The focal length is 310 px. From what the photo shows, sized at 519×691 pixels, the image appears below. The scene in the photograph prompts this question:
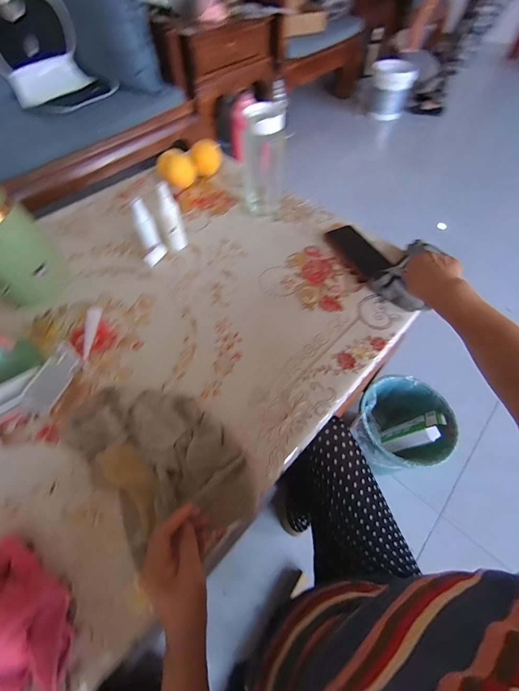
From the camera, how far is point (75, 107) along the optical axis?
4.695 feet

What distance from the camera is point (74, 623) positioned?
0.348m

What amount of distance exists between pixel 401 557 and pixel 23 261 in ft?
2.628

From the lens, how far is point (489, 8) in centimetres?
155.1

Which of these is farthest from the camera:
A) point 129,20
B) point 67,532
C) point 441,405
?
point 129,20

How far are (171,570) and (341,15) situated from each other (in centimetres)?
285.4

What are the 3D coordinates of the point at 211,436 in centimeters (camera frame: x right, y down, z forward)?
(-6.9, 13.2, 44.6)

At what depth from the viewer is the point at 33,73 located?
130.1cm

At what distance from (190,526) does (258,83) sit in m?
2.194

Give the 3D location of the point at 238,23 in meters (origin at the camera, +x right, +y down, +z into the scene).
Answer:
(-0.100, -1.563, 1.491)

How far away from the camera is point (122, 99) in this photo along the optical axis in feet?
4.690

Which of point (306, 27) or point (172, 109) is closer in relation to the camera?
point (172, 109)

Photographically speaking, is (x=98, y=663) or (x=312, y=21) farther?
(x=312, y=21)

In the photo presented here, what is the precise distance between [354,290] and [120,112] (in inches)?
61.61

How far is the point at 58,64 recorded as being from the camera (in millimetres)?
1333

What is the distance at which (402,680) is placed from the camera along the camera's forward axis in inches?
9.20

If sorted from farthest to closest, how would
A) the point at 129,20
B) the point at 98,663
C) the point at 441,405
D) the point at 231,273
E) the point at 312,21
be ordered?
the point at 312,21, the point at 129,20, the point at 441,405, the point at 231,273, the point at 98,663

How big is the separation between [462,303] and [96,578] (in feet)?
1.914

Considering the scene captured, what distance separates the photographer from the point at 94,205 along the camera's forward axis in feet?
2.623

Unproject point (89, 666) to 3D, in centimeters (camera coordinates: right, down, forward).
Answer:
(-18.7, 35.2, 33.7)

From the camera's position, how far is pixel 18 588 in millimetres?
338

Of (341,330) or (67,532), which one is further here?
(341,330)

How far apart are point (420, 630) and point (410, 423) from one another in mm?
602
